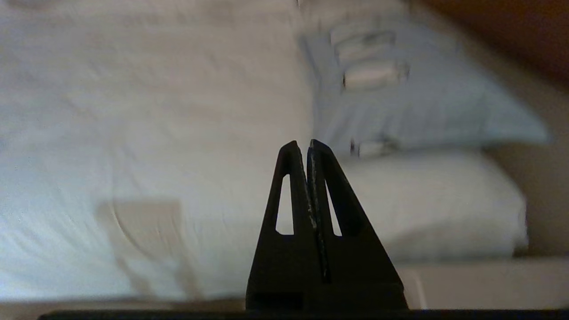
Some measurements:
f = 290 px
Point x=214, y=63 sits 81 centimeters from the camera.
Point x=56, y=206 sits 47 centimeters from the camera.
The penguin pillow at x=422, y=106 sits 47 centimeters from the camera.
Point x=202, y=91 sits 69 centimeters from the camera.
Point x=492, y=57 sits 65 centimeters from the camera.
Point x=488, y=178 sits 53 centimeters from the camera.
